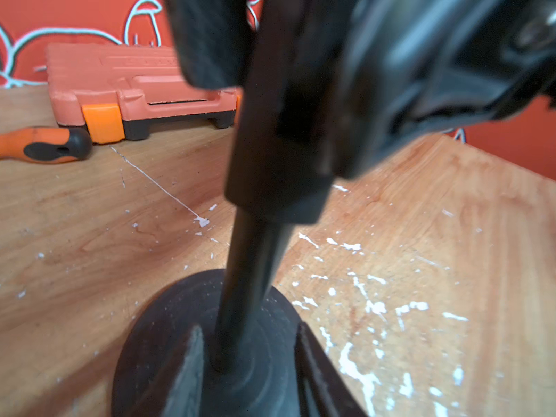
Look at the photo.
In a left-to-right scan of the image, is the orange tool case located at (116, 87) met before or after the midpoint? before
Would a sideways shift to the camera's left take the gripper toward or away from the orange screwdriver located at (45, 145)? toward
